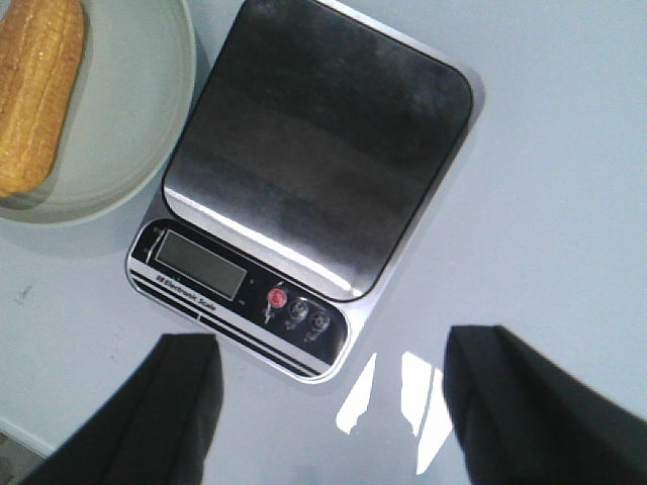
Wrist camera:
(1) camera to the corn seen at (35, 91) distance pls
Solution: 28.7cm
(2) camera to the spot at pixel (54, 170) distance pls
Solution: 32.2cm
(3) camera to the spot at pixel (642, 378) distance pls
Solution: 29.9cm
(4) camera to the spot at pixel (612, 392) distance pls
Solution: 30.2cm
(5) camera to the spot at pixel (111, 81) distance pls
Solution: 31.4cm
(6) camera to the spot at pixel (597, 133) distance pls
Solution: 29.1cm
